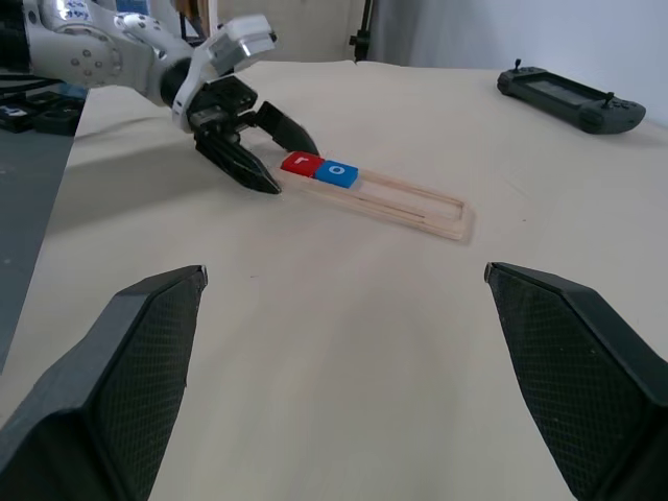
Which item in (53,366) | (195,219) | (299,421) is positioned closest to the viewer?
(53,366)

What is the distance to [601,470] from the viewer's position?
63mm

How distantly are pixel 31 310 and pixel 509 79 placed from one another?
68.8cm

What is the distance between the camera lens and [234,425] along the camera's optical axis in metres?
0.18

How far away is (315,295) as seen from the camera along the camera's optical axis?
24.5 cm

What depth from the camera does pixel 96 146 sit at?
0.38 metres

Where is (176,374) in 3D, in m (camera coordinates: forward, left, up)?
(0.082, 0.030, -0.024)

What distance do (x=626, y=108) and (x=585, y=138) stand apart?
0.08m

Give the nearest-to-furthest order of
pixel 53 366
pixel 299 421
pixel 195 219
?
pixel 53 366, pixel 299 421, pixel 195 219

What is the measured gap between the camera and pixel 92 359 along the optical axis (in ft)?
0.20

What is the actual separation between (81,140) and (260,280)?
266 mm

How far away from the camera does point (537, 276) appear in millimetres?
85

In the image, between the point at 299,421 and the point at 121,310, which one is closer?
the point at 121,310

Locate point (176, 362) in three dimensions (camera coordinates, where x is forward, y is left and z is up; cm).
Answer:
(8.2, 3.0, -2.2)

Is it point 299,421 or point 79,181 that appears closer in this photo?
point 299,421

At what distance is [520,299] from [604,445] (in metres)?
0.03

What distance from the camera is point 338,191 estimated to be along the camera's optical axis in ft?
1.13

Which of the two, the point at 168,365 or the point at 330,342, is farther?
the point at 330,342

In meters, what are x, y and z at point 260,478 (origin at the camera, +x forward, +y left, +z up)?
(0.162, 0.027, -0.090)

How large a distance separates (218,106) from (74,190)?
0.427 ft

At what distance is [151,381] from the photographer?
0.07 meters

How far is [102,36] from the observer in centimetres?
31.0
